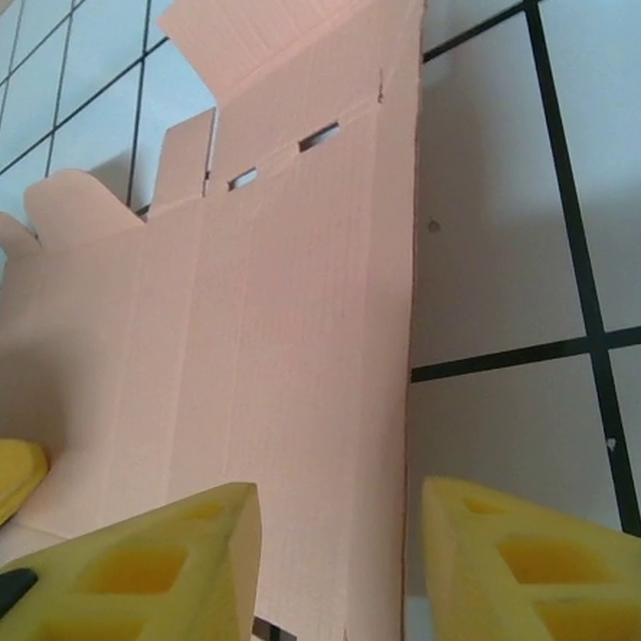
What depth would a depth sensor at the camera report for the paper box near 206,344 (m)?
Looking through the camera, the paper box near 206,344 is about 0.210 m away.
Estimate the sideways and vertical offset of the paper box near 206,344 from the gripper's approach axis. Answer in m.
Aligning the claw with the paper box near 206,344 in gripper coordinates takes 0.047 m left and 0.036 m down.
